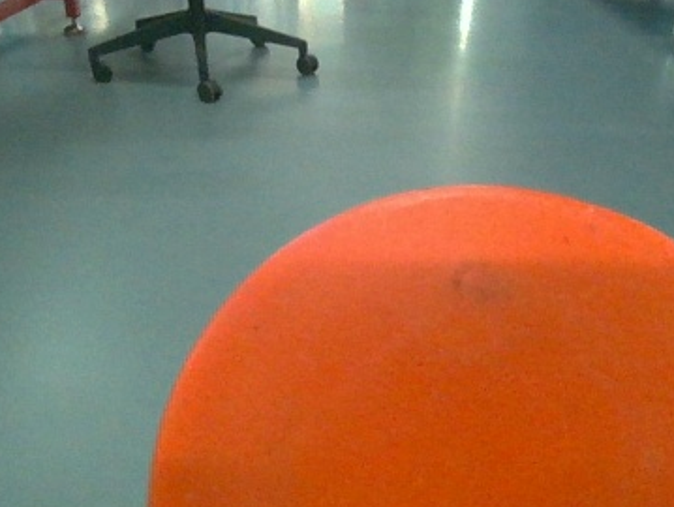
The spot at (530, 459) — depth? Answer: approximately 6.7 cm
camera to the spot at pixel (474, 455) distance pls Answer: approximately 6.8 cm
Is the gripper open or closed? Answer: Can't tell; no gripper is clearly visible.
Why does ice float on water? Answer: Ice floats because it is less dense than liquid water.
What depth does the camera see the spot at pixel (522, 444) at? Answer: approximately 6.8 cm
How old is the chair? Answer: I can't tell the chair's age from a photo.
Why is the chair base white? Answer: It's black, not white.
